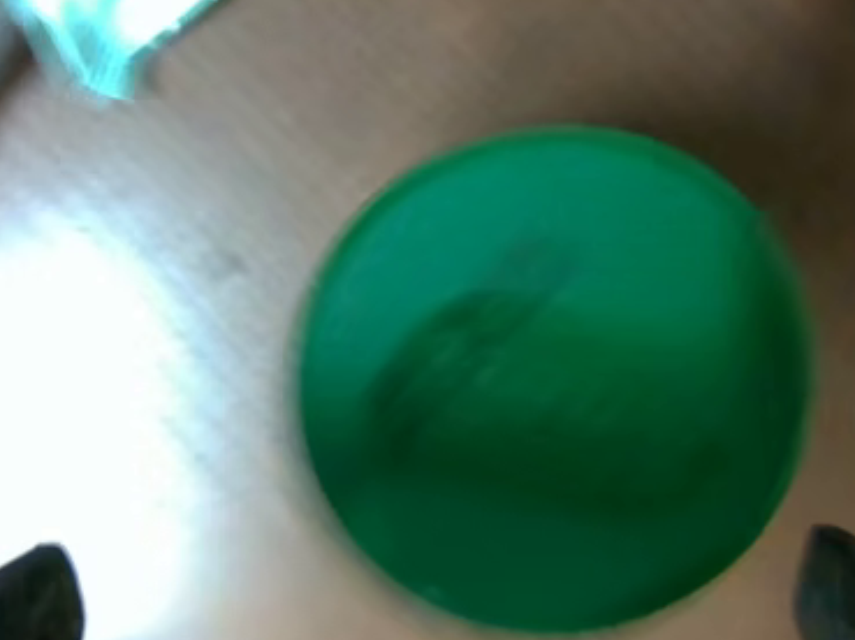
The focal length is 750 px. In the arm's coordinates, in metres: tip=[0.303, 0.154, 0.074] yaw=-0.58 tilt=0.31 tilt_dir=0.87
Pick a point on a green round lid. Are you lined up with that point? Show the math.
Green round lid: pixel (552, 379)
Going straight down, the gripper lands at: (420, 566)
Offset right in the picture ≈ 0.018 m
Offset up in the picture ≈ 0.026 m
Picture right, in the arm's axes = (cos(yaw), sin(yaw)) = (cos(-0.58), sin(-0.58)) = (0.836, -0.548)
Picture up, in the arm's axes = (-sin(yaw), cos(yaw)) = (0.548, 0.836)
Move = offset right × picture right + offset up × picture up = 0.018 × (0.836, -0.548) + 0.026 × (0.548, 0.836) = (0.029, 0.012) m
New position = tip + move = (0.303, 0.154) + (0.029, 0.012) = (0.332, 0.166) m
Distance to move = √(0.029² + 0.012²) = 0.031 m
Lined up (within 0.02 m)? 0.031 ≥ 0.02, so no
